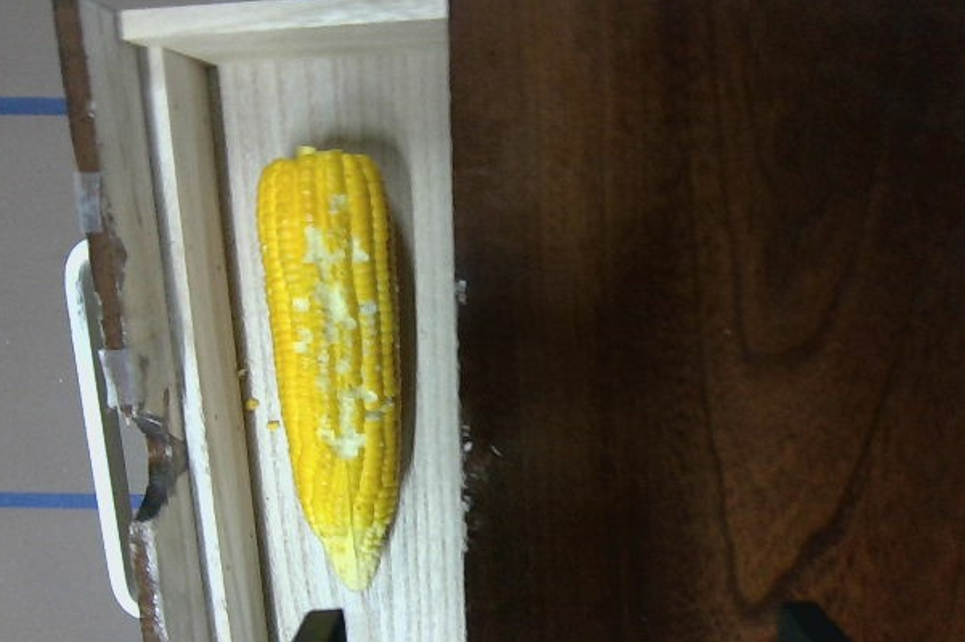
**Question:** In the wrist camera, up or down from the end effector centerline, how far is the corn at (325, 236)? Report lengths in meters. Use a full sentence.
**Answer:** The TCP, moving up or down in the tool frame to center on the corn, needs to go 0.089 m up.

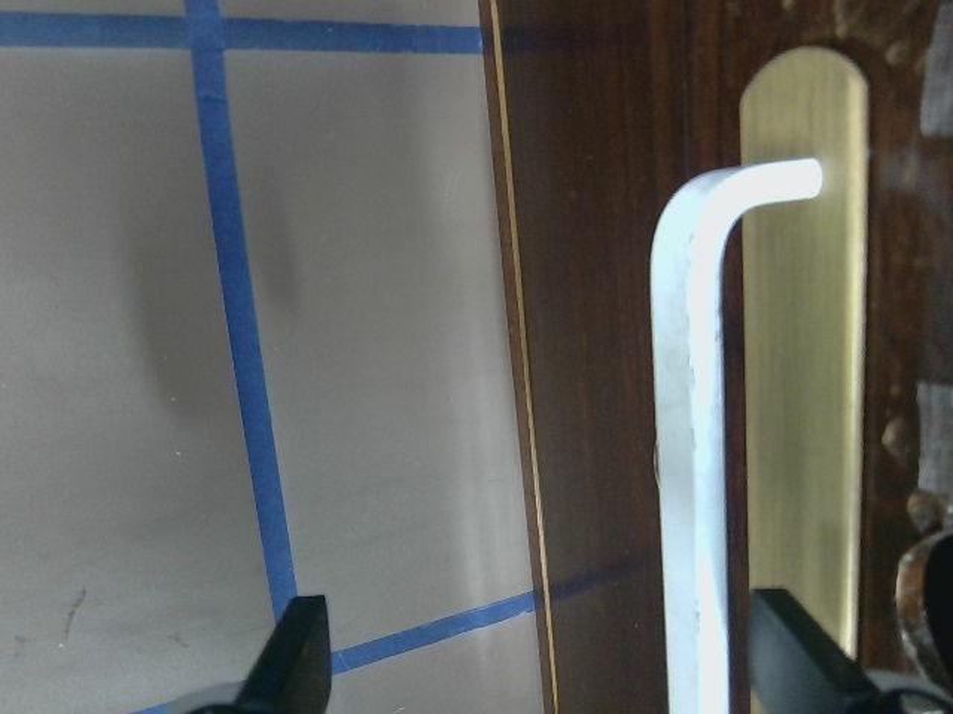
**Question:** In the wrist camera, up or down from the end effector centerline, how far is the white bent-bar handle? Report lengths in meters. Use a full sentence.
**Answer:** The TCP, moving up or down in the tool frame to center on the white bent-bar handle, needs to go 0.084 m up.

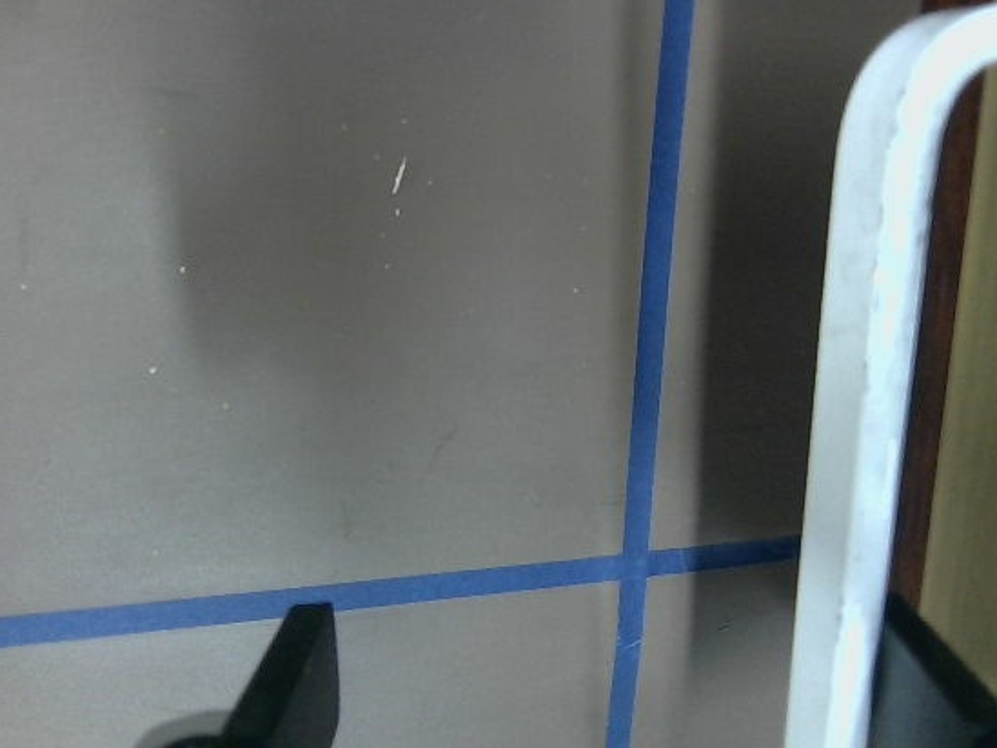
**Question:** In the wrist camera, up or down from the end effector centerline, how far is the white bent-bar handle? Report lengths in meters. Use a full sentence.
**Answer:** The TCP, moving up or down in the tool frame to center on the white bent-bar handle, needs to go 0.098 m up.

